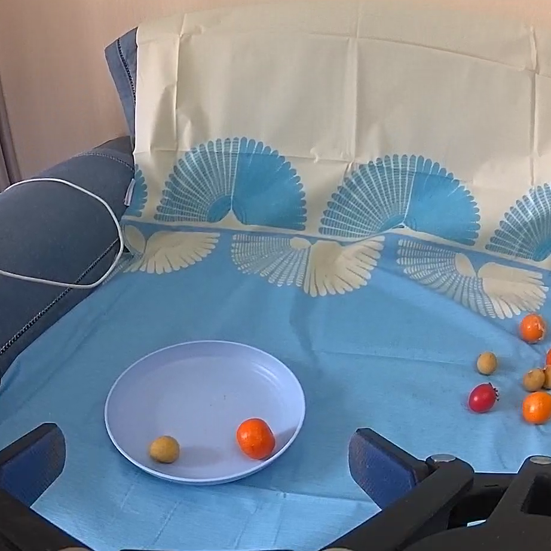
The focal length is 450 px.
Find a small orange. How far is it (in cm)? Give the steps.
Pixel: (255, 438)
Edges: (246, 419), (266, 459)
Apparent size = √((266 − 246)² + (459 − 419)²) = 45 px
True size ≈ 3.9 cm
Distance = focal length × true size ÷ apparent size = 450 × 3.9 ÷ 45 = 39.0 cm
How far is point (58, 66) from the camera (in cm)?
89.9
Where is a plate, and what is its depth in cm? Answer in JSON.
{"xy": [206, 378], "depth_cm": 48.0}
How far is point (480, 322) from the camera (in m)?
0.51
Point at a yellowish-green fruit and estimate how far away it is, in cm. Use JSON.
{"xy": [164, 449], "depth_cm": 38.3}
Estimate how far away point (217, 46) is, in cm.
64.7
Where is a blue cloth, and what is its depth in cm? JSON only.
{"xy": [361, 354], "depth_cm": 49.9}
